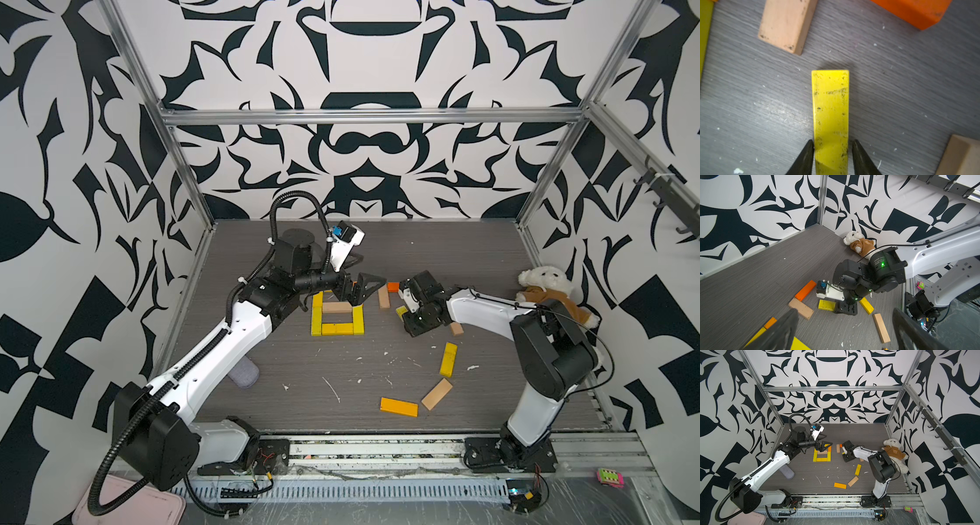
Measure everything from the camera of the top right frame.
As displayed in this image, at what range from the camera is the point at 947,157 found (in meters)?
0.090

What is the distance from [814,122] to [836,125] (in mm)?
17

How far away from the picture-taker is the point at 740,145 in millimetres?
105

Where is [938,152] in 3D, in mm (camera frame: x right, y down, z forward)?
(99, 58, 93)

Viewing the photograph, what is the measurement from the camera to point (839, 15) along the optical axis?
3.20 inches

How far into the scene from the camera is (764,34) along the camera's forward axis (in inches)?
2.85

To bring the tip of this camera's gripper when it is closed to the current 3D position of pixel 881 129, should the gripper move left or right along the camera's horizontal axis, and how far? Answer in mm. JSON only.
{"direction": "right", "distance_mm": 44}

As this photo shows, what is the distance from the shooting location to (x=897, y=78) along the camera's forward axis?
8.7 centimetres

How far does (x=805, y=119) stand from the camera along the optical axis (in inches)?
3.81

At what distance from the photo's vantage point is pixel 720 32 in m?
0.088

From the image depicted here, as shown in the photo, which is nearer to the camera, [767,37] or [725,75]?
[767,37]

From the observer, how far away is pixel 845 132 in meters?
0.077

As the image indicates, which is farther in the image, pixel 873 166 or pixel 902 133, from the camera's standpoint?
pixel 902 133

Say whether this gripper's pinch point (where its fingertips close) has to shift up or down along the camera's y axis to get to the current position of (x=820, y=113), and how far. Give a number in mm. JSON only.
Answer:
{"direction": "up", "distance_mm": 33}

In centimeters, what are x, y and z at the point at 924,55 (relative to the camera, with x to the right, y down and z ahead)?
(7.6, -2.6, 8.3)

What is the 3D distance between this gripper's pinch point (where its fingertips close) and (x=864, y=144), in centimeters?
2.8

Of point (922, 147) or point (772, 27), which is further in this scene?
point (922, 147)

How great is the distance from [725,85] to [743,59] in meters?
0.032

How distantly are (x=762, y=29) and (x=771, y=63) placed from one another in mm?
26

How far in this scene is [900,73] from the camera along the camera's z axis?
8.6cm

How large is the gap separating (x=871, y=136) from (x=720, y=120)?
0.155 m

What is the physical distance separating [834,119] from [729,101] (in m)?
0.109

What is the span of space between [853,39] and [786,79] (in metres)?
0.070

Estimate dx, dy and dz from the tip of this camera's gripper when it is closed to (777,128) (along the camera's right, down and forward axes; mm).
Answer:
(-60, -13, 4)

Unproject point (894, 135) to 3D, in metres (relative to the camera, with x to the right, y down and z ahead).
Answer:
(0.057, 0.042, 0.094)
